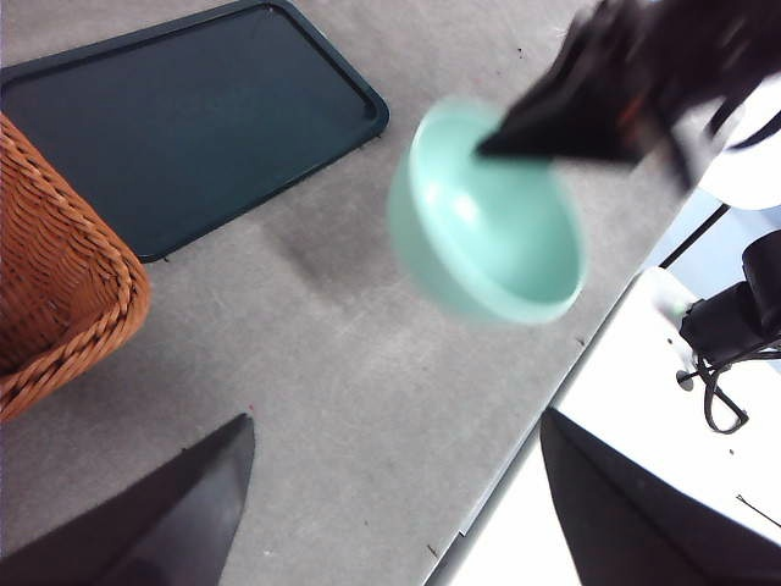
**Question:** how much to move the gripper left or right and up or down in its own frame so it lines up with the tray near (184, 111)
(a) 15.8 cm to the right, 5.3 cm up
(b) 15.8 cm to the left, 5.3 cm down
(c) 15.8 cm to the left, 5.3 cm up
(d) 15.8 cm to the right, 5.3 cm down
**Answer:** (c) 15.8 cm to the left, 5.3 cm up

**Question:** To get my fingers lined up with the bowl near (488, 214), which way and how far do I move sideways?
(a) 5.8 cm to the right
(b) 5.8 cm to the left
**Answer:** (a) 5.8 cm to the right

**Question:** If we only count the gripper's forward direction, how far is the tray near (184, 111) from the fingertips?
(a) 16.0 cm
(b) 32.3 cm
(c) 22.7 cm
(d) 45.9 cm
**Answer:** (b) 32.3 cm

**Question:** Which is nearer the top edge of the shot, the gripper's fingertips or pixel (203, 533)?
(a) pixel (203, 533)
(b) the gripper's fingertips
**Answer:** (b) the gripper's fingertips

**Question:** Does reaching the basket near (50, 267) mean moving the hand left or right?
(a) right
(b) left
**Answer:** (b) left

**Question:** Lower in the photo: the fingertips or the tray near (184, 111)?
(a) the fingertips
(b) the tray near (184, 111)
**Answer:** (a) the fingertips

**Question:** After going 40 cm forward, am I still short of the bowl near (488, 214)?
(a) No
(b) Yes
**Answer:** (a) No

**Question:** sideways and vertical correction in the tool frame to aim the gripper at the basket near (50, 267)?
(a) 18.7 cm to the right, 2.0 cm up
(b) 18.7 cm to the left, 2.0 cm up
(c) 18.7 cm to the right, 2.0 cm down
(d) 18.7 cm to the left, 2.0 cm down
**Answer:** (d) 18.7 cm to the left, 2.0 cm down

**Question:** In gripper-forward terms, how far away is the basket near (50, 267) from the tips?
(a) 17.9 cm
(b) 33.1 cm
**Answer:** (a) 17.9 cm

